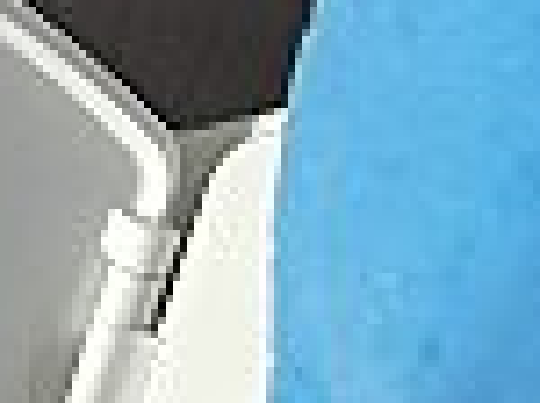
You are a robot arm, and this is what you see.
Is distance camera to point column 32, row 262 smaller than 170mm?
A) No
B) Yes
A)
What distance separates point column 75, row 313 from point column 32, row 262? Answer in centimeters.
2.8cm
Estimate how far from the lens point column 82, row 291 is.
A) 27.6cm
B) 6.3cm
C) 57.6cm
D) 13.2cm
A)
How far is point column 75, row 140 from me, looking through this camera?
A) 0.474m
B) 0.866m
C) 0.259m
C)
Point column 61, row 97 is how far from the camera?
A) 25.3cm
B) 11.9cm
A)
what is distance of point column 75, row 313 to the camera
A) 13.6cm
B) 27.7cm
B)
